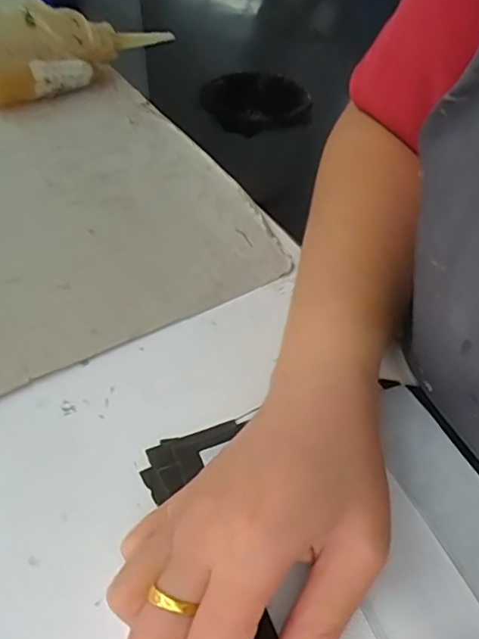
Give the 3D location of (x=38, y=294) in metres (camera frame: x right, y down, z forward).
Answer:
(-0.111, -0.014, 0.333)

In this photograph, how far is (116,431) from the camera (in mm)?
272

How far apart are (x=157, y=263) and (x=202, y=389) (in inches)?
3.75

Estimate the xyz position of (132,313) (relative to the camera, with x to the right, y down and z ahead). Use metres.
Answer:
(-0.057, -0.003, 0.324)

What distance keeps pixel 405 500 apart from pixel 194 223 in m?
0.213

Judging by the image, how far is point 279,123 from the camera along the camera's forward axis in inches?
63.18

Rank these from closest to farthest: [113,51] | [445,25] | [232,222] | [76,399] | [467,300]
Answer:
1. [467,300]
2. [445,25]
3. [76,399]
4. [232,222]
5. [113,51]

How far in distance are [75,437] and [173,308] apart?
0.090m

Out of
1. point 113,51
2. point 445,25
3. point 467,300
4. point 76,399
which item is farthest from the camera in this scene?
point 113,51

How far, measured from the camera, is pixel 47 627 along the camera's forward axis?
8.57 inches

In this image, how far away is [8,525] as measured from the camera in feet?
0.795

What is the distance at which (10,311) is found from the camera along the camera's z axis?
322mm

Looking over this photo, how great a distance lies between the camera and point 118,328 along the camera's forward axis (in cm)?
31.6

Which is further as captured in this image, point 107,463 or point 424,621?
point 107,463

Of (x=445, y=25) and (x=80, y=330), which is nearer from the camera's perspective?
(x=445, y=25)

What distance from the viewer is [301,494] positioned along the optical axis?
0.620 ft

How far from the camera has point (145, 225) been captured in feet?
1.213

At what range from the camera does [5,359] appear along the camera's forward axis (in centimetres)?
29.7

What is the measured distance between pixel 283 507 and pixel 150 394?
11.8 cm

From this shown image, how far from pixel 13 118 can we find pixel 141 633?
41.5 centimetres

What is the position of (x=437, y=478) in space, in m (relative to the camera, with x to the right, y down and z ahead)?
(0.084, 0.067, 0.244)

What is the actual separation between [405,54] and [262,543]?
0.227 m

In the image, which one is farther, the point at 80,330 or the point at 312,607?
the point at 80,330
